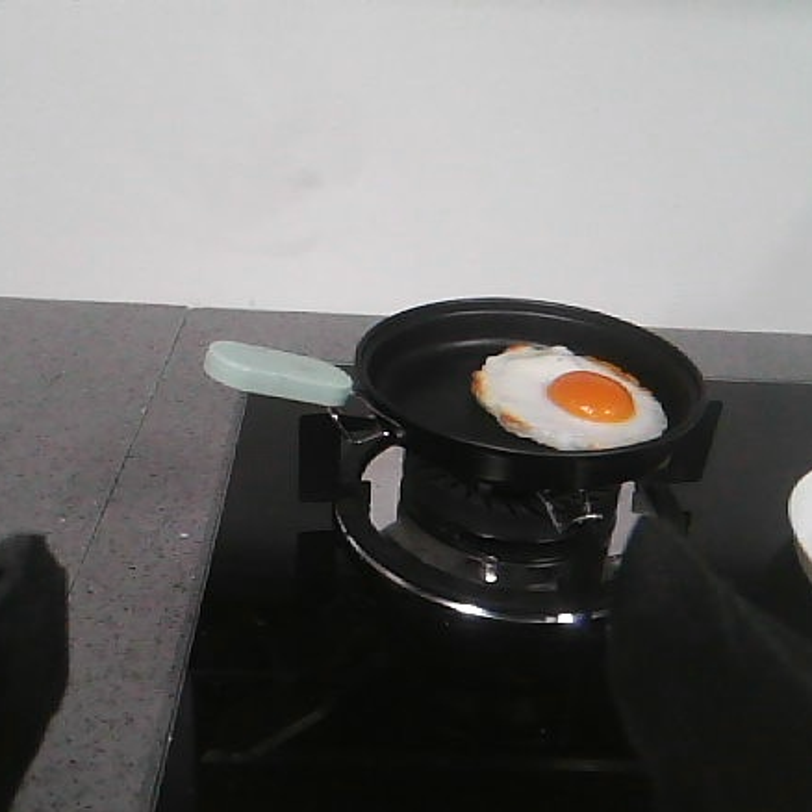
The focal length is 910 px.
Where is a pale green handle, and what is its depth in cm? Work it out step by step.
Location: (253, 369)
Edge pixels: (204, 360), (350, 387)
Size in the image = √((350 - 204)² + (387 - 360)²) = 148 px
Real size ≈ 6.3 cm
Distance = focal length · real size / size in the image = 910 · 6.3 / 148 = 38.7 cm
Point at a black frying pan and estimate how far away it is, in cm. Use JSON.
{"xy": [418, 360], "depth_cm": 48.8}
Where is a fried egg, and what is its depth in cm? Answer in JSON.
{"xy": [566, 399], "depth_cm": 43.1}
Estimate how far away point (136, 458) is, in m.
0.513
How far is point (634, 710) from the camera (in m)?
0.104
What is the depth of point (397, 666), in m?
0.377
